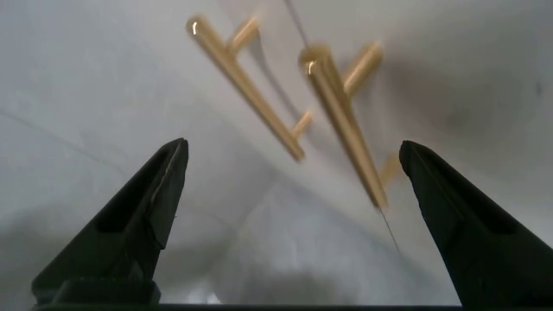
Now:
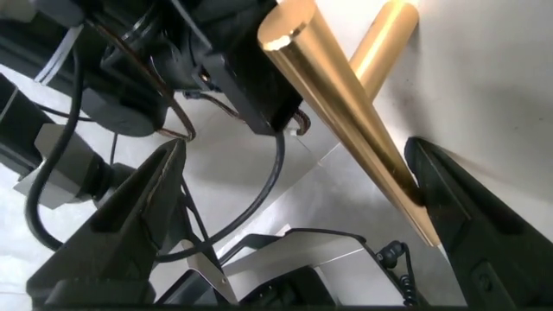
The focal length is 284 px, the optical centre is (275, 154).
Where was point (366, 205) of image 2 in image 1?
[273, 280]
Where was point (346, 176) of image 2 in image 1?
[250, 254]
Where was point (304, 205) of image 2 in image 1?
[216, 293]
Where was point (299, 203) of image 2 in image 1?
[211, 292]
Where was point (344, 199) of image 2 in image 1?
[252, 279]
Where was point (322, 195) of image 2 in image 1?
[232, 279]
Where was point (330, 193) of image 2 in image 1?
[239, 275]
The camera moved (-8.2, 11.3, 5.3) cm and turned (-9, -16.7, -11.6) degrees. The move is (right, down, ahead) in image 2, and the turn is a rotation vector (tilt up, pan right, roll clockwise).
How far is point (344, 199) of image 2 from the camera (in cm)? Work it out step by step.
Same point in image 1: (252, 279)
Lens distortion: small
Without the rotation = (252, 279) rotated by (9, 16.7, 11.6) degrees = (315, 231)
Parallax in y = 231 - 199 = 32 px
Pixels from centre = 231 - 154 = 77 px
Depth = (focal length * move down - pixels from centre * move ahead) / parallax = (284 * 11.3 - 77 * 5.3) / 32 = (3209.2 - 408.1) / 32 = 2801.1 / 32 = 87.5 cm
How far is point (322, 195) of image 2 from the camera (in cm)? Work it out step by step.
Same point in image 1: (232, 279)
Lens distortion: small
Without the rotation = (232, 279) rotated by (9, 16.7, 11.6) degrees = (297, 225)
Parallax in y = 225 - 195 = 30 px
Pixels from centre = 225 - 154 = 71 px
Depth = (focal length * move down - pixels from centre * move ahead) / parallax = (284 * 11.3 - 71 * 5.3) / 30 = (3209.2 - 376.3) / 30 = 2832.9 / 30 = 94.4 cm
